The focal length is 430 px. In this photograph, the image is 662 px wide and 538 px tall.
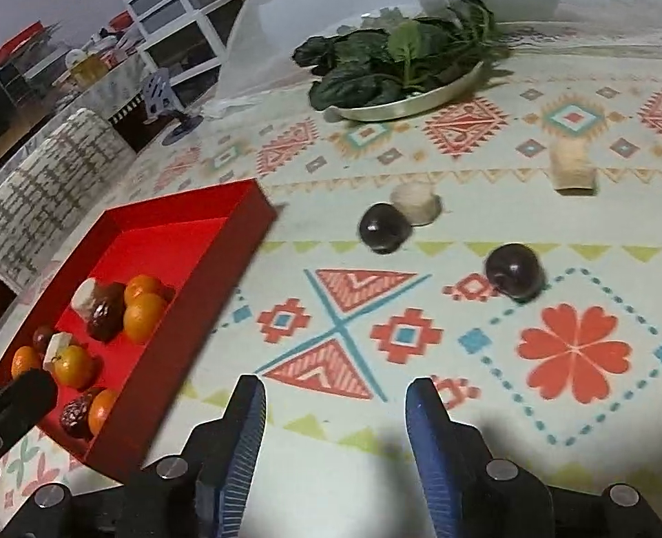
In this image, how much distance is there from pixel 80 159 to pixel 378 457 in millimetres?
866

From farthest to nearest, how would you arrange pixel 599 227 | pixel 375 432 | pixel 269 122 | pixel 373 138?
pixel 269 122 → pixel 373 138 → pixel 599 227 → pixel 375 432

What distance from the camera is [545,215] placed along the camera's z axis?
0.744ft

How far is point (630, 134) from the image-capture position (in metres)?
0.240

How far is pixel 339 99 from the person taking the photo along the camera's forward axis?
36.2 cm

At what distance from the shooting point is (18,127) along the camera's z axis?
1135mm

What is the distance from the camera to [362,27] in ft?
1.841

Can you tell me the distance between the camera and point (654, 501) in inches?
4.18

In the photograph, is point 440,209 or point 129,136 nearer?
point 440,209

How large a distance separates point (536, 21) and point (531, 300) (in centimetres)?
34.6

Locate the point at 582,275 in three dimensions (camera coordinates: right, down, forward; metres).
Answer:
(0.129, 0.003, 0.189)

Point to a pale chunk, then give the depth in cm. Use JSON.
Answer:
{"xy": [415, 204], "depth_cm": 25.2}

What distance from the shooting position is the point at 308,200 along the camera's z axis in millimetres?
333

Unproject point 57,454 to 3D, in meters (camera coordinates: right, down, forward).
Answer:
(-0.208, 0.139, 0.249)

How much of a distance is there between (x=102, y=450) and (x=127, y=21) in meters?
2.058

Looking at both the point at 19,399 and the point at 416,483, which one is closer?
the point at 19,399

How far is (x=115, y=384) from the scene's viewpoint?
27.1 centimetres

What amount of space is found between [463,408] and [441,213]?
13.4 centimetres
